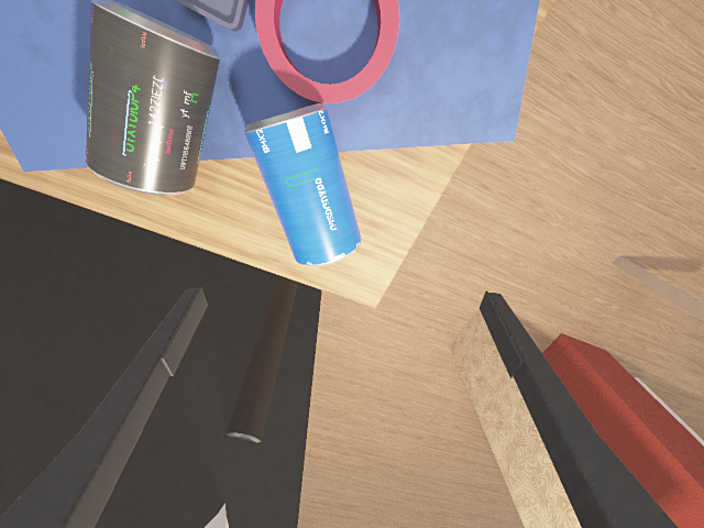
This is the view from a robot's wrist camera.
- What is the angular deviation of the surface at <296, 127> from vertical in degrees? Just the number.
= 70
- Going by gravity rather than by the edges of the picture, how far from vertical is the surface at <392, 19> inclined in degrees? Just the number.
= 90
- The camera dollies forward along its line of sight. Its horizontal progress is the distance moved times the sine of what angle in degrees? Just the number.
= 29
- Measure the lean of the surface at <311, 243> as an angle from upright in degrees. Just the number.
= 79
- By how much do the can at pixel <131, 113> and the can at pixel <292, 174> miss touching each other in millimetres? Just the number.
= 30
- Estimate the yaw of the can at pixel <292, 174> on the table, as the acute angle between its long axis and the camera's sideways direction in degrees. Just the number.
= 75
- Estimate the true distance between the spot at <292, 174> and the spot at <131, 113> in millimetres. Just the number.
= 107
